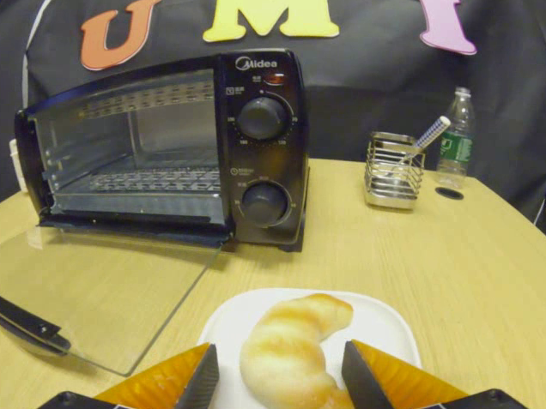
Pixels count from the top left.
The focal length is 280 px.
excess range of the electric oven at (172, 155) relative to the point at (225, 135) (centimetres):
20.9
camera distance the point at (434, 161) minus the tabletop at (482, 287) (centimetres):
40.3
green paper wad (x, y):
not found
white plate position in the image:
(387, 330)
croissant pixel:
(288, 360)
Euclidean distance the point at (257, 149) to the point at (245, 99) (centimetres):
4.2
